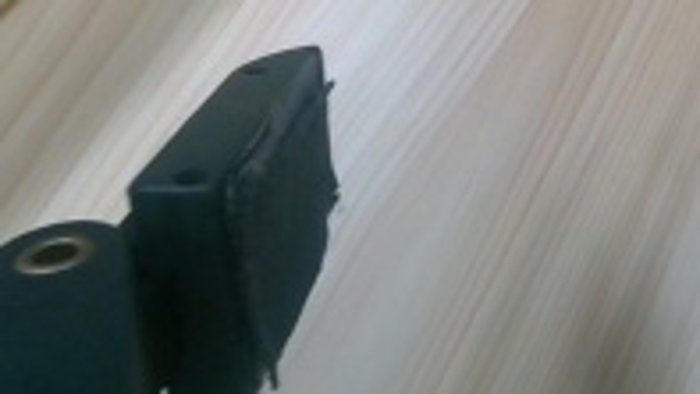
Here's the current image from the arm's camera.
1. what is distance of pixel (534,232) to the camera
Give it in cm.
14.3 centimetres.
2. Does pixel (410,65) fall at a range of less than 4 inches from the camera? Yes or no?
No.
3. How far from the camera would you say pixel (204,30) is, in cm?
17.8 centimetres.
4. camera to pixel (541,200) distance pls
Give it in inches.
5.7 inches.
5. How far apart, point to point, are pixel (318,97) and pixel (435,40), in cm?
7.1 centimetres.
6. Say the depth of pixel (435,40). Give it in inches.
6.5 inches.
